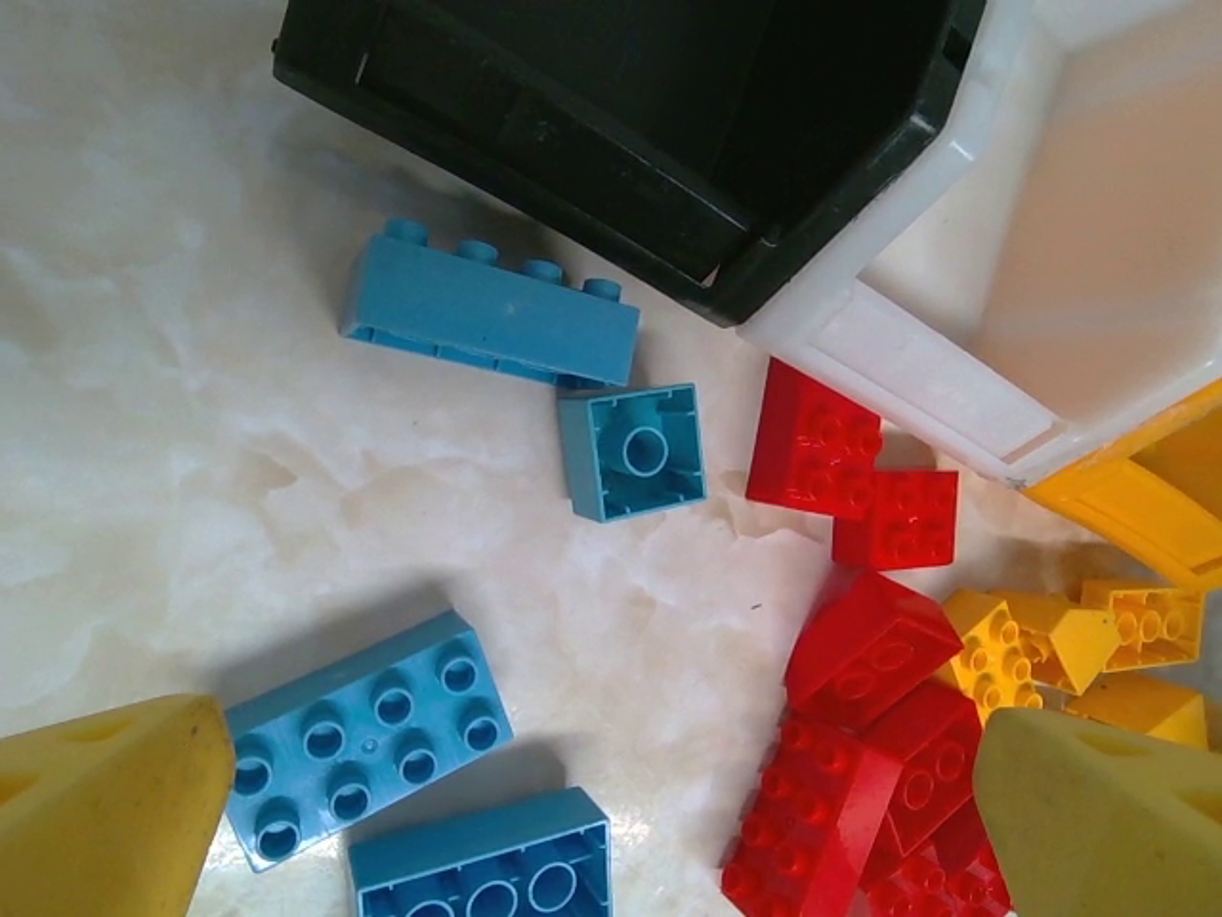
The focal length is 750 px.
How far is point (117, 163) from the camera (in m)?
0.160
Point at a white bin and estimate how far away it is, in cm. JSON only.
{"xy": [1041, 314], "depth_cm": 25.0}
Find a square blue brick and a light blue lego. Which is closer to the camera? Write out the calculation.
Square blue brick: at (634, 463), depth ≈ 19.8 cm
Light blue lego: at (346, 740), depth ≈ 16.6 cm
Depths: 16.6 < 19.8
Closer to the camera: light blue lego
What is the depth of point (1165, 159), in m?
0.234
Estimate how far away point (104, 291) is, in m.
0.160
